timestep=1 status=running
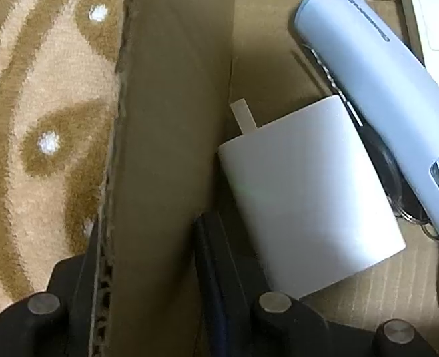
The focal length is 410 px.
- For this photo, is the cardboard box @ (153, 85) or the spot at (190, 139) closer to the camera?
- The cardboard box @ (153, 85).
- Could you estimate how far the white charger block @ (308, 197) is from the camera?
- 141 millimeters.
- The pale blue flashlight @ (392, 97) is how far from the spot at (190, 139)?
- 75 millimeters.
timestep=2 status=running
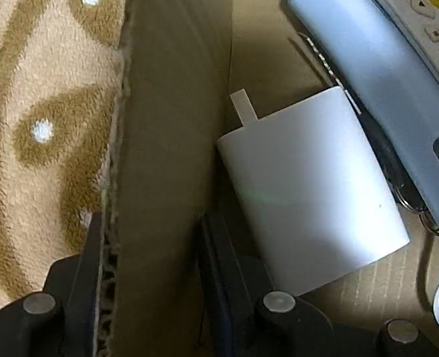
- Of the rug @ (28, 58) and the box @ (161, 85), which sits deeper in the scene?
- The rug.
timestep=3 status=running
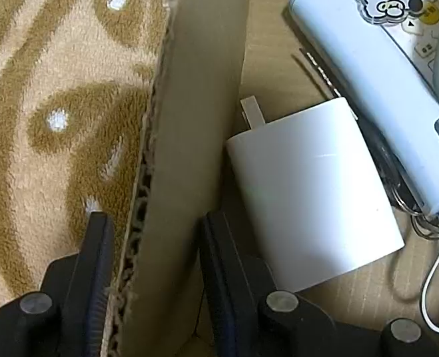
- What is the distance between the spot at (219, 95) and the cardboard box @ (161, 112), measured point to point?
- 60 millimeters.
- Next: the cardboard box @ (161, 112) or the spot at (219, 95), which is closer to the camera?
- The cardboard box @ (161, 112).
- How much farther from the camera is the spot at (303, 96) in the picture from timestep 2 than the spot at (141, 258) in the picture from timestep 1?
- 81 millimeters.
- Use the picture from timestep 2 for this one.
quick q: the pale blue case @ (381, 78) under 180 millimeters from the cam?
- Yes.
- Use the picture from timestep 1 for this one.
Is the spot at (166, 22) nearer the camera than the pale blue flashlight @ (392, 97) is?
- Yes.
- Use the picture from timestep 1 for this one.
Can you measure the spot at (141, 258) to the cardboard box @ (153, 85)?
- 36 millimeters.
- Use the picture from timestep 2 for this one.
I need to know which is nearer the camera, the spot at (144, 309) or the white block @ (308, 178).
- The spot at (144, 309).
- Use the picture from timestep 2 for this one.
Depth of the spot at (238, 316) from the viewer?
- 81 millimeters.
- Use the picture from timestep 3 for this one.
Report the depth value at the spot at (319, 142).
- 148 millimeters.
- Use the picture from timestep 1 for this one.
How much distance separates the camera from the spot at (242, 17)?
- 178 millimeters.
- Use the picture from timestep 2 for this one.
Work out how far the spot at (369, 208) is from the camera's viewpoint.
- 135 millimeters.
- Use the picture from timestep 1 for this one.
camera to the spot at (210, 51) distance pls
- 131 millimeters.
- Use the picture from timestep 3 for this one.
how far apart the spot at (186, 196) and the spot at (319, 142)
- 67 millimeters.
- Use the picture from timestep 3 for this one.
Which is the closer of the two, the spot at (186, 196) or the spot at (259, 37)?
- The spot at (186, 196).
